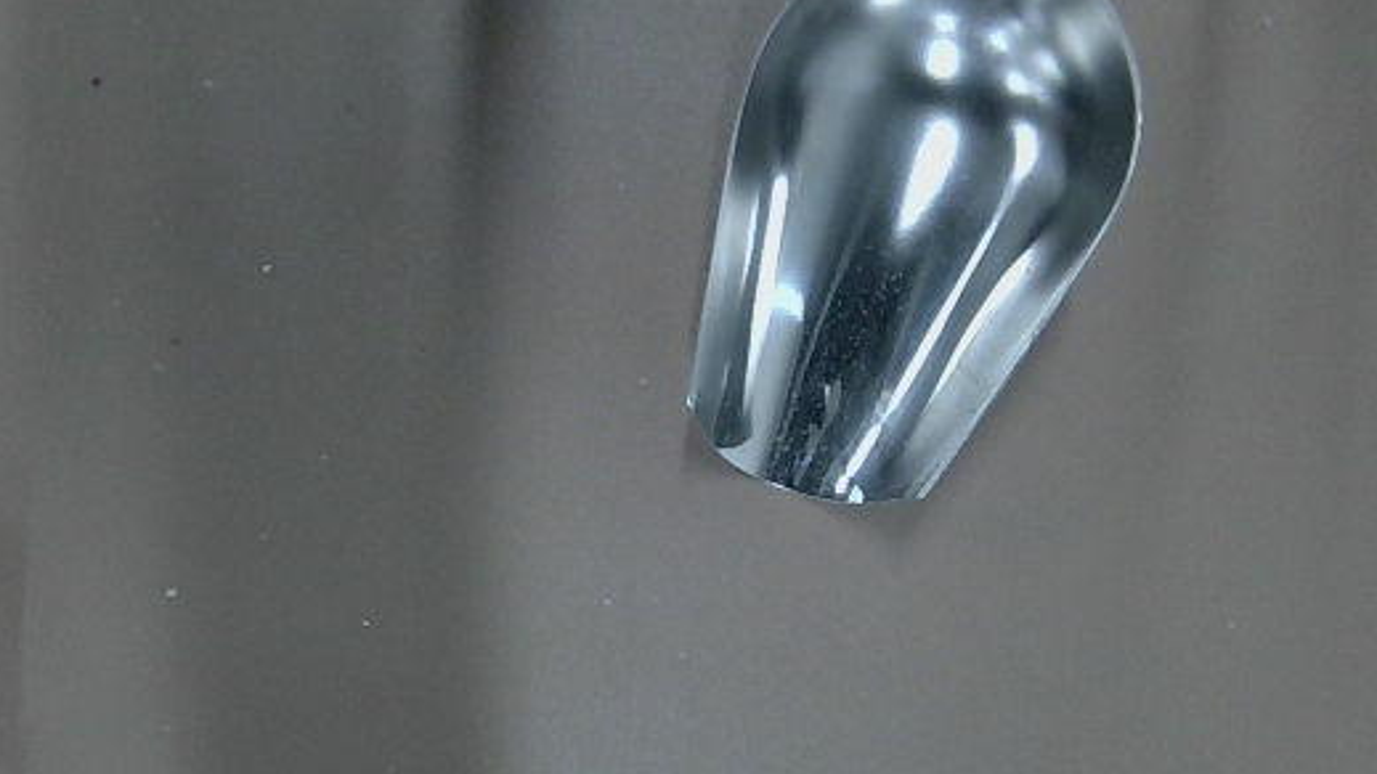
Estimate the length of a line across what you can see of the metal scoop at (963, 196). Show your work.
Physical size: about 9.3 cm
Endpoints: (737, 140), (1100, 231)
Size in pixels = sqrt((1100 - 737)^2 + (231 - 140)^2) = 374 px
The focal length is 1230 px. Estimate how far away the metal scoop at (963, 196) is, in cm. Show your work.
Depth = focal length * physical size / size in pixels = 1230 * 9.3 / 374 = 30.6 cm
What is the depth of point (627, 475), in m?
0.345
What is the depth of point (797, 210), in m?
0.310
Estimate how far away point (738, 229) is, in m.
0.313
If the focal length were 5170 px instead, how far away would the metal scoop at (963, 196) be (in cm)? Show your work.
Depth = focal length * physical size / size in pixels = 5170 * 9.3 / 374 = 128.6 cm
